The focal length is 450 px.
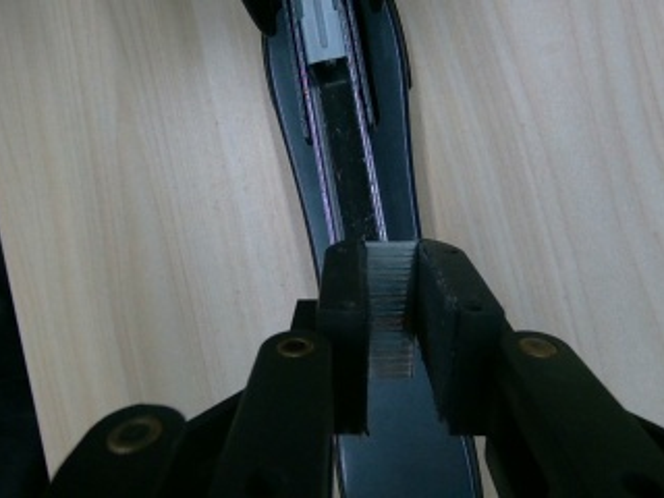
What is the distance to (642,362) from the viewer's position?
15.9 cm

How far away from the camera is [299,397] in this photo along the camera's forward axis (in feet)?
0.20

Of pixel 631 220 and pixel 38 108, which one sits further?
pixel 38 108

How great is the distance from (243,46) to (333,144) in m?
0.07

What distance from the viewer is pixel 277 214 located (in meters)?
0.18

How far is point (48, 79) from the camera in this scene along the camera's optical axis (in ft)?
0.65

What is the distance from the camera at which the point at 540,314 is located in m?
0.17

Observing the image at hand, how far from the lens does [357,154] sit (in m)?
0.14

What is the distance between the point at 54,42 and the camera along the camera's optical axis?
0.644 ft

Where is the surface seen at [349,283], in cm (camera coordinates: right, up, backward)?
(0.3, -0.7, -8.6)

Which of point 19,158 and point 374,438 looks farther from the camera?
point 19,158

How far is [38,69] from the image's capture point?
197 millimetres

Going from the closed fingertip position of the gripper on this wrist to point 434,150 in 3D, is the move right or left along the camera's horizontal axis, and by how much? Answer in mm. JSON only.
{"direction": "right", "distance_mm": 26}

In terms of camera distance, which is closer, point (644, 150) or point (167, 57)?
point (644, 150)

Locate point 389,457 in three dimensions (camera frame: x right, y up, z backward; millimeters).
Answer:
(20, -74, -157)

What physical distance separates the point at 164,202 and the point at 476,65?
0.442ft

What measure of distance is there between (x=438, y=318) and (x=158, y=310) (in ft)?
0.46

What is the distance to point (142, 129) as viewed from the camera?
0.19 meters

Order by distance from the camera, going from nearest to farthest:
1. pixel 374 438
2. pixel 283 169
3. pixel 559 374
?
pixel 559 374
pixel 374 438
pixel 283 169

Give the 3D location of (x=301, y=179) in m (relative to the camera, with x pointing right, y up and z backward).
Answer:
(-0.011, 0.025, -0.163)

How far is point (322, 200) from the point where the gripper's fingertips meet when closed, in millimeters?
51

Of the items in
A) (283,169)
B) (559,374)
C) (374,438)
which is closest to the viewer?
(559,374)

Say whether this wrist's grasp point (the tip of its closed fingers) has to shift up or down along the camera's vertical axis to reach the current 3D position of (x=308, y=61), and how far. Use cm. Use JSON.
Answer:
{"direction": "up", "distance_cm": 6.6}

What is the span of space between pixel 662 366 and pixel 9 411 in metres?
0.30

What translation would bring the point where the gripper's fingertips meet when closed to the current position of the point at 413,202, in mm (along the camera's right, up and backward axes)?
(15, 25, -47)

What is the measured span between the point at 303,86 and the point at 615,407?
11.6 centimetres

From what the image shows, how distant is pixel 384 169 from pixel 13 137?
162mm
